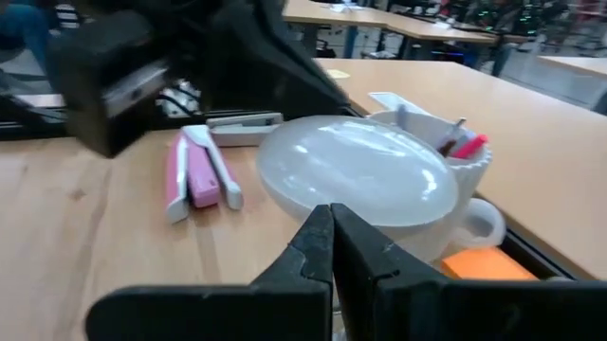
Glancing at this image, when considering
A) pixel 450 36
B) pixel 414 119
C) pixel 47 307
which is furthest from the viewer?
pixel 450 36

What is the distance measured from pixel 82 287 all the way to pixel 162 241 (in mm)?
72

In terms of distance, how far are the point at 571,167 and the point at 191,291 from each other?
725mm

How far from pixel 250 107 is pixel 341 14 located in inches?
88.07

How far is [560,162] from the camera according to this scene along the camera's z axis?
1.857 ft

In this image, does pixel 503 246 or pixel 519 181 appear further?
pixel 519 181

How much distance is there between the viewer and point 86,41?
0.318ft

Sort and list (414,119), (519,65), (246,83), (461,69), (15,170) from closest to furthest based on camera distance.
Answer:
(246,83), (414,119), (15,170), (461,69), (519,65)

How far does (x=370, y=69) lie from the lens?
101.1 centimetres

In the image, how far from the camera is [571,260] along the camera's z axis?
0.349 meters

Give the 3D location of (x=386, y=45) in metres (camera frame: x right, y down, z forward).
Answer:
(1.030, -1.504, 3.749)

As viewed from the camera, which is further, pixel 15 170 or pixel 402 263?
pixel 15 170

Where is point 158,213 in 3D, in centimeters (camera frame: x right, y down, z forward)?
(-15.8, 5.0, 33.6)

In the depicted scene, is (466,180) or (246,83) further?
(466,180)

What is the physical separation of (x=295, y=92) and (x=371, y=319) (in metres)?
0.128

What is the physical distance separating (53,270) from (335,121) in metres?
0.278

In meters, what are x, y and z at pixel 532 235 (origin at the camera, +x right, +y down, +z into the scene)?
(0.291, 0.085, 0.384)

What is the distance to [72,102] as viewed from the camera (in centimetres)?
10.8

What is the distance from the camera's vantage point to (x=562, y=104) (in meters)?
0.921

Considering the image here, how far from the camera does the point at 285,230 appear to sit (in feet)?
1.102

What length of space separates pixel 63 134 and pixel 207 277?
0.347 m

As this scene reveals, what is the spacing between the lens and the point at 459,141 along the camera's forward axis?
0.295 metres

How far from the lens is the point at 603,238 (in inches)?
15.30
